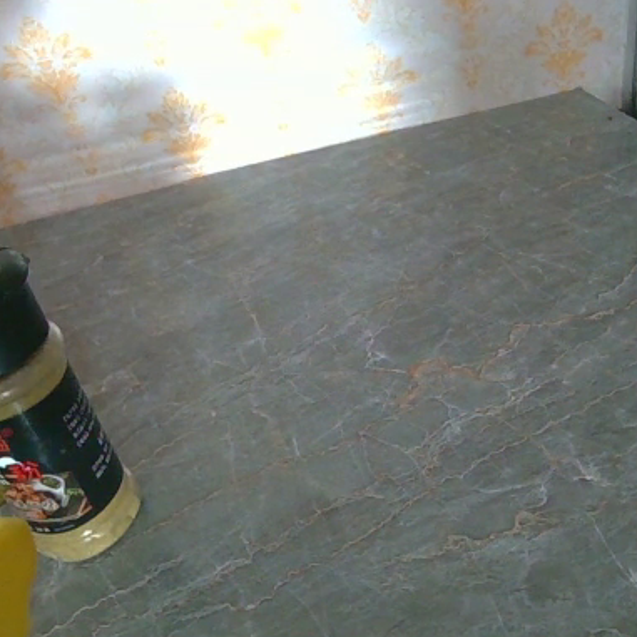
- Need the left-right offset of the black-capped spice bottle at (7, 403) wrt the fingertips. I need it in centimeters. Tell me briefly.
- Roughly 10.2 cm left.
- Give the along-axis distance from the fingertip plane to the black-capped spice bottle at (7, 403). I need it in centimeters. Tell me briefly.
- I'd say 8.5 cm.
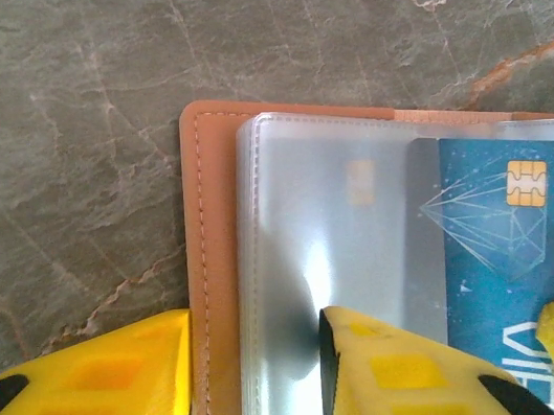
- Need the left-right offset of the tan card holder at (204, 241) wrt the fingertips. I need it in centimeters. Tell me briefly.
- Roughly 1.3 cm left.
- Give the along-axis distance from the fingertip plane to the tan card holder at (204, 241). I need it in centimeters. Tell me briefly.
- I'd say 0.8 cm.
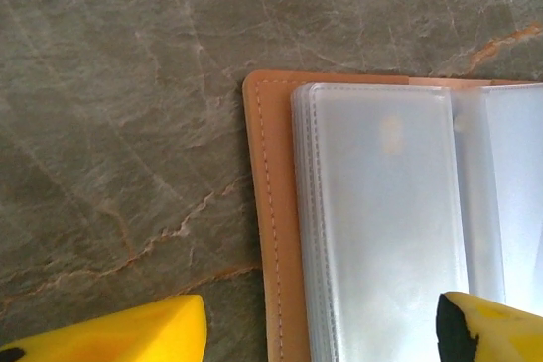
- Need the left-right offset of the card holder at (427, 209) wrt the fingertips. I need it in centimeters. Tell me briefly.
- Roughly 3.5 cm right.
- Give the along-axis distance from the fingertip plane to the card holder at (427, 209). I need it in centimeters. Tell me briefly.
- I'd say 3.8 cm.
